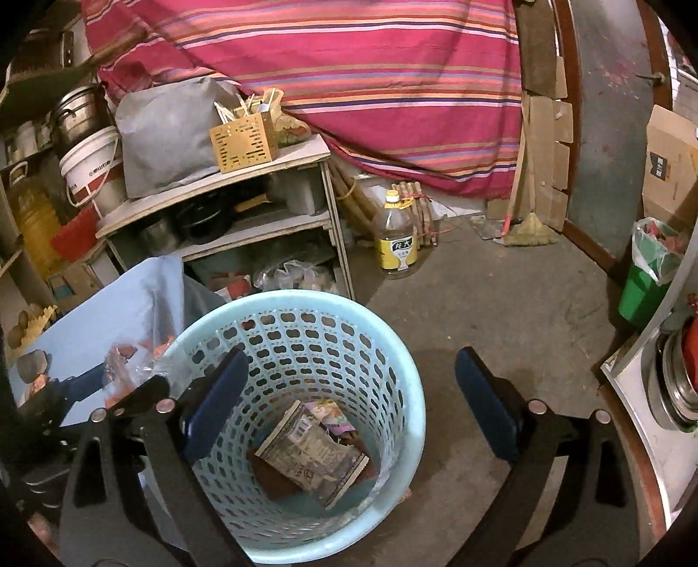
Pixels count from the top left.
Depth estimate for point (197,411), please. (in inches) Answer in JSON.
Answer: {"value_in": 2.7}
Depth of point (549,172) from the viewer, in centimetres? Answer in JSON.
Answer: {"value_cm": 101.7}
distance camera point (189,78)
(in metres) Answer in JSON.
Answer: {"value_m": 0.639}
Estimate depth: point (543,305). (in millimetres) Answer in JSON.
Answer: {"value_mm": 813}
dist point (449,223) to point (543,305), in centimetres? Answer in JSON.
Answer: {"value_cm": 66.1}
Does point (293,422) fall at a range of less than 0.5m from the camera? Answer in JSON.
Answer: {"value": true}
